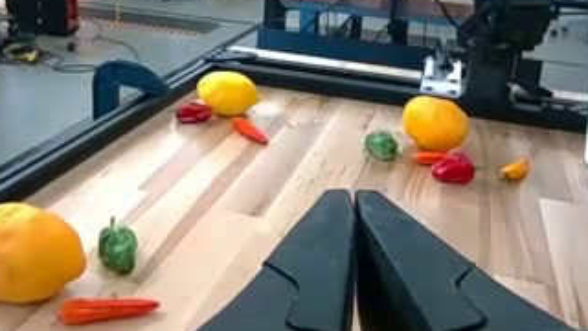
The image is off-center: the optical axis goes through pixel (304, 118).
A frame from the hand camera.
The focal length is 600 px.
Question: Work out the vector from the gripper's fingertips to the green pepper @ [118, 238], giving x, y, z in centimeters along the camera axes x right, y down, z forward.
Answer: (-13.3, 6.2, 28.8)

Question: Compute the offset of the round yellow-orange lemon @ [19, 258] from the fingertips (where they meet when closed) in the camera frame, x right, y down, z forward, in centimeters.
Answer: (-17.3, 6.2, 23.0)

